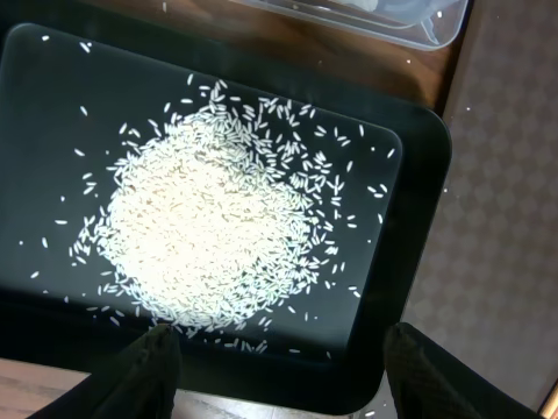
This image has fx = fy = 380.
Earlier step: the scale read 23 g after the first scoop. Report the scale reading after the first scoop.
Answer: 23 g
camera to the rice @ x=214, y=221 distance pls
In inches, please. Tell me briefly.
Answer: Roughly 9.3 inches.
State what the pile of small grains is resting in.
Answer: in the tray
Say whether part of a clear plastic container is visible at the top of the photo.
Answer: yes
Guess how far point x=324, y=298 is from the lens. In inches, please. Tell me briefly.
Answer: Roughly 10.0 inches.
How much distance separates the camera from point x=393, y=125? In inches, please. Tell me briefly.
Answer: 9.3 inches or so.
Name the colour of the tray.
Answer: black
